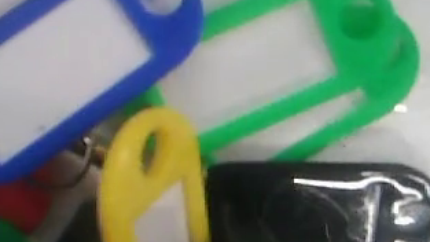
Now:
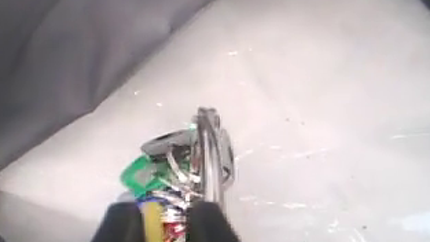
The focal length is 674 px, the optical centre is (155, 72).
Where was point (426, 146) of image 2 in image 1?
out of view
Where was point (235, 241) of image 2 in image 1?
on the gripper
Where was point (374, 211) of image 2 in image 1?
out of view
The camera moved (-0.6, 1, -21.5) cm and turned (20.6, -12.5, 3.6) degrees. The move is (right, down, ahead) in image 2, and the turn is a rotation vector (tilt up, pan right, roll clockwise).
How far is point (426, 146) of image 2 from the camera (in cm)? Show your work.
Match in image 1: out of view, so can't triangulate
Depth ≈ 30.7 cm
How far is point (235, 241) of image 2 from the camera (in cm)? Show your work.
Match in image 1: it moves with the camera, so can't triangulate
Depth ≈ 10.0 cm
